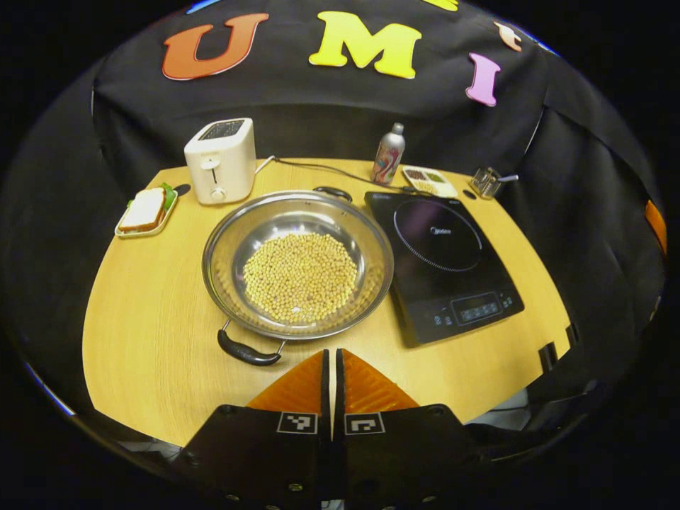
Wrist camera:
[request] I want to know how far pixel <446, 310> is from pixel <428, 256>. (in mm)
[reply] about 107 mm
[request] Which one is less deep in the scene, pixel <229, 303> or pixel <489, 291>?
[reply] pixel <229, 303>
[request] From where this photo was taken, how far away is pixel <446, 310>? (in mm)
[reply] about 281 mm
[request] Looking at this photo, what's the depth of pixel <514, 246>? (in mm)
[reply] about 475 mm
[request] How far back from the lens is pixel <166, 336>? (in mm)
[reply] about 232 mm
